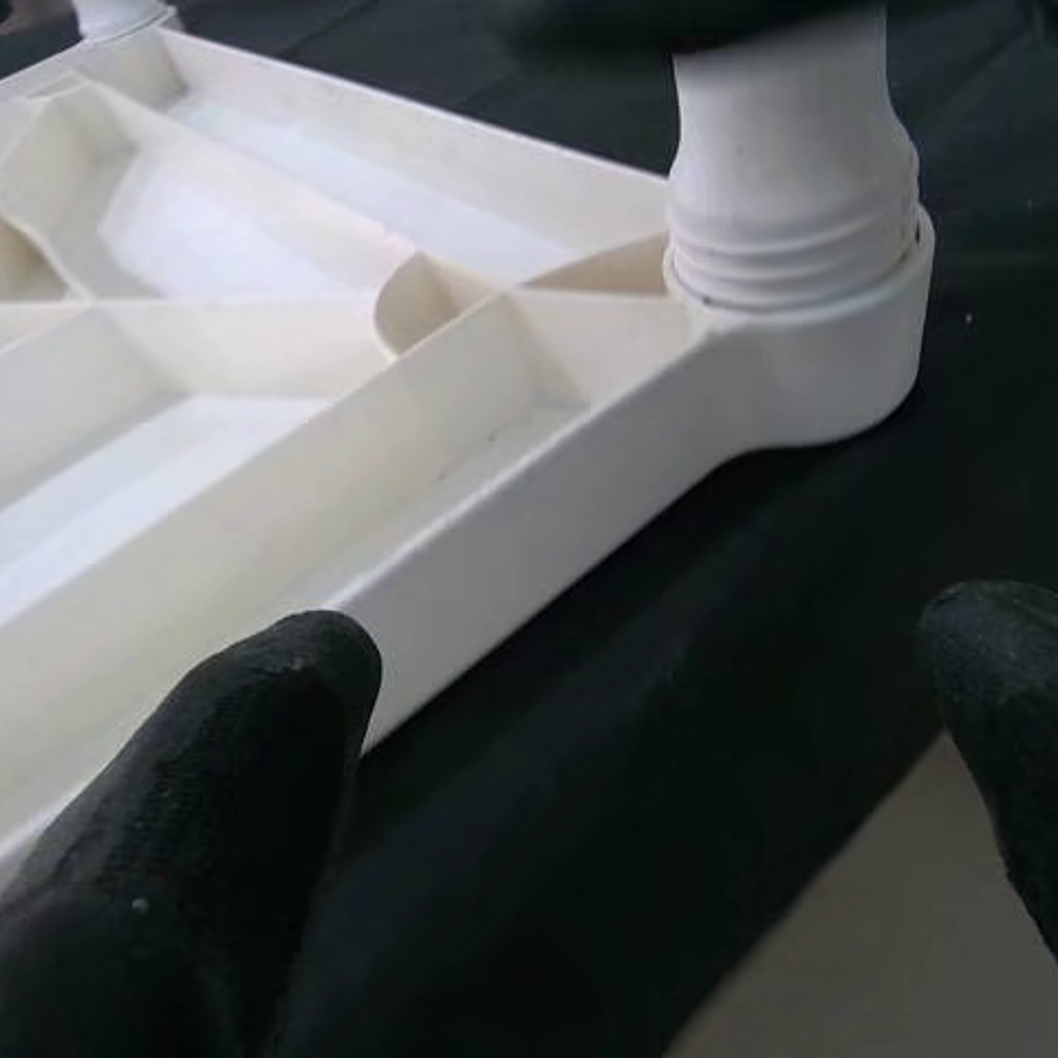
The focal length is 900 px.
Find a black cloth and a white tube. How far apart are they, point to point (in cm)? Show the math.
Black cloth: at (598, 816), depth: about 13.4 cm
White tube: at (794, 181), depth: about 13.5 cm
Gap across the image: about 10.0 cm
Depth gap = 13.5 - 13.4 = 0.1 cm
Total distance = sqrt(gap across the image^2 + depth gap^2) = sqrt(10.0^2 + 0.1^2) = 10.0 cm
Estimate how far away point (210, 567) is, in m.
0.156
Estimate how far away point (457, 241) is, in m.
0.238
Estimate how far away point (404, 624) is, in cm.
13.3
